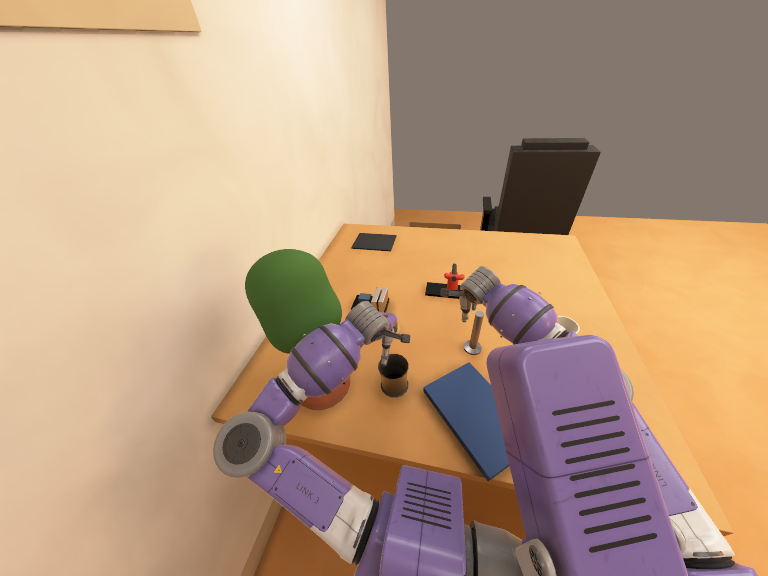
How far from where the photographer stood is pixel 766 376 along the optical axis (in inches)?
67.81

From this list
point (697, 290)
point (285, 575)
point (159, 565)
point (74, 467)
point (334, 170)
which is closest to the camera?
point (74, 467)

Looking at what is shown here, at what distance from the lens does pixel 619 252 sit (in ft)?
9.059

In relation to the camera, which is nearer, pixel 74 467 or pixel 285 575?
pixel 74 467

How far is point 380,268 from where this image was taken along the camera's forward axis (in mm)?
1412

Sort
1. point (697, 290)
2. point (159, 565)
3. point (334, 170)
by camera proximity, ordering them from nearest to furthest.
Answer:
point (159, 565), point (334, 170), point (697, 290)

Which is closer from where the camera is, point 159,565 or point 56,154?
point 56,154

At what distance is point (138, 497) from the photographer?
2.241ft

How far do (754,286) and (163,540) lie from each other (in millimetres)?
3910

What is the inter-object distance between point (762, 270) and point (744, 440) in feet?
6.276

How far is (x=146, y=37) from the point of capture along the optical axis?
604mm

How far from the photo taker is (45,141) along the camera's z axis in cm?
47.2

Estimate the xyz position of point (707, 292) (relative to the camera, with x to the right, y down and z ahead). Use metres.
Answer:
(2.554, 0.036, 2.284)

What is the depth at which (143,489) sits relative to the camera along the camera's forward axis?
693 mm

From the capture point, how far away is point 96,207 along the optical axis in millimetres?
548

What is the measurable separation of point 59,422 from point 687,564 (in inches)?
39.26

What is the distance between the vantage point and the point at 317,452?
0.961 m

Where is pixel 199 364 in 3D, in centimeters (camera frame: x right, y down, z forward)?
(-52.3, 21.7, 82.0)

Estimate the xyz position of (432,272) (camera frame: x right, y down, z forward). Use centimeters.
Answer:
(22.8, -7.3, 136.2)

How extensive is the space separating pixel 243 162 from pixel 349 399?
32.02 inches

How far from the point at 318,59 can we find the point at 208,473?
1.675 meters

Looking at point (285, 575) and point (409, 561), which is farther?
point (285, 575)

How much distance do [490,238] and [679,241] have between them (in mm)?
2660
